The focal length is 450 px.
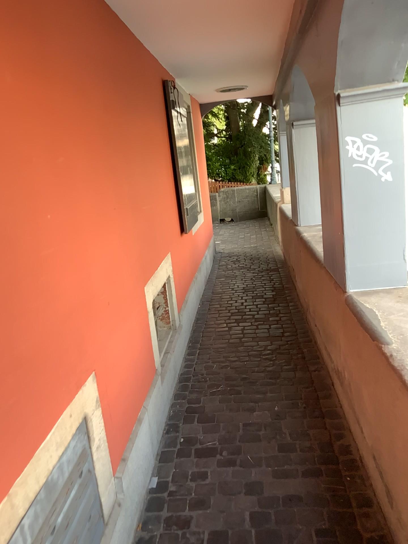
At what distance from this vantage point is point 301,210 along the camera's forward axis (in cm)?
430

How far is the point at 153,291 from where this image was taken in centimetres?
274

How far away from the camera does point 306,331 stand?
361 centimetres

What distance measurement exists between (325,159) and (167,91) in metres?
1.94

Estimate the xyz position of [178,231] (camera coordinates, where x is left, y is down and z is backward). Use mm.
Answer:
(224, -329, -3850)

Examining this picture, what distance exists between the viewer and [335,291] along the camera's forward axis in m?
2.39

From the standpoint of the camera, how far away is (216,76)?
4340 mm

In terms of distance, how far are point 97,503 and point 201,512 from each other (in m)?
0.55

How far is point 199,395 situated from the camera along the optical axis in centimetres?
283

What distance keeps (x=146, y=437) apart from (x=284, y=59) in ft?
10.7

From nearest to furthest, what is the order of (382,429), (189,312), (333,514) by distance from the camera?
(382,429) < (333,514) < (189,312)

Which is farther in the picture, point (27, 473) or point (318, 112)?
point (318, 112)

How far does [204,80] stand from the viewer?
15.0 ft

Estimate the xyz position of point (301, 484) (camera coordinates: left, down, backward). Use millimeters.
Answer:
(-425, 939, -1988)

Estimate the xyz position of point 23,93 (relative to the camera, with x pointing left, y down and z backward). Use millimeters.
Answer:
(499, -487, -1247)

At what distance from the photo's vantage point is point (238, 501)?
6.34 feet

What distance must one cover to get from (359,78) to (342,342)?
4.08ft

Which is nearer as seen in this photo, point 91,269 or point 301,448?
point 91,269

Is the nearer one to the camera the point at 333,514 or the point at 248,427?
the point at 333,514

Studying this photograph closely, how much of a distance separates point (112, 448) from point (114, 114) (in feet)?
4.94

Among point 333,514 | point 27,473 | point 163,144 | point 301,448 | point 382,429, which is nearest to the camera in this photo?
point 27,473

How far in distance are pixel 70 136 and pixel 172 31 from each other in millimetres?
1574

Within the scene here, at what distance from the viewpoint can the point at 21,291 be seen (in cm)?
113
